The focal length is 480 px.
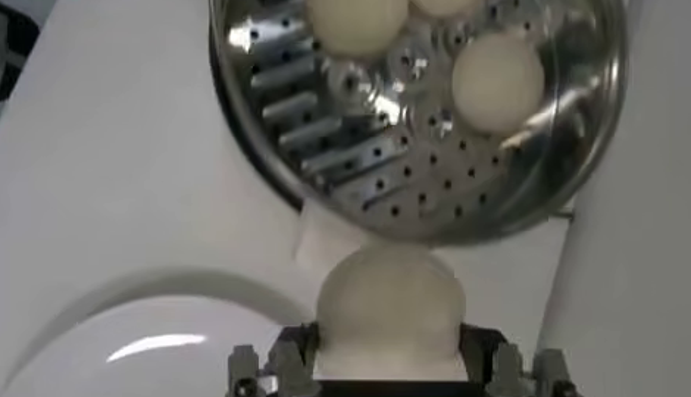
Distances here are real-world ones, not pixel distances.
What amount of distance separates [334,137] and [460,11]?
0.483 ft

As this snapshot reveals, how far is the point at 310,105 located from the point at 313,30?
0.180 feet

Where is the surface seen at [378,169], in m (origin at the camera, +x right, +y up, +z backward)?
(0.026, 0.021, -0.369)

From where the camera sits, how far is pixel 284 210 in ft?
1.617

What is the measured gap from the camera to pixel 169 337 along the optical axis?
43.9cm

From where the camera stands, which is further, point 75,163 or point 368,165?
point 75,163

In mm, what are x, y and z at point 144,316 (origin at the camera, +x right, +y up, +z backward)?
(-178, -105, -429)

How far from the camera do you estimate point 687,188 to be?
0.462 m

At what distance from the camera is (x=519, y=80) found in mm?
362

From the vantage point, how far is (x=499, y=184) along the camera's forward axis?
39.2 cm

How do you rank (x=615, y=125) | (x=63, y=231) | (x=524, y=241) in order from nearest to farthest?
(x=615, y=125) < (x=63, y=231) < (x=524, y=241)

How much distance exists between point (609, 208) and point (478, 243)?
1.029 ft

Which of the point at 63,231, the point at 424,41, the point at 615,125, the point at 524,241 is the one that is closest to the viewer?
the point at 615,125

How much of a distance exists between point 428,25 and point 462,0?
0.032 meters

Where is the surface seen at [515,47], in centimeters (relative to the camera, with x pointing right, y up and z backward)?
(13.0, 11.4, -36.6)

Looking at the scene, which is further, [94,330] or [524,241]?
[524,241]

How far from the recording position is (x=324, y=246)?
12.31 inches

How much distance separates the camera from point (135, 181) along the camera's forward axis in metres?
0.463

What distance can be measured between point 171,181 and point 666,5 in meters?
0.629

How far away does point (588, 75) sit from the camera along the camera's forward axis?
14.51 inches

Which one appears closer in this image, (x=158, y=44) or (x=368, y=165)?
(x=368, y=165)

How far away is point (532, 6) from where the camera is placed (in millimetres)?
415

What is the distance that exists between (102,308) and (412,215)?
0.973 ft
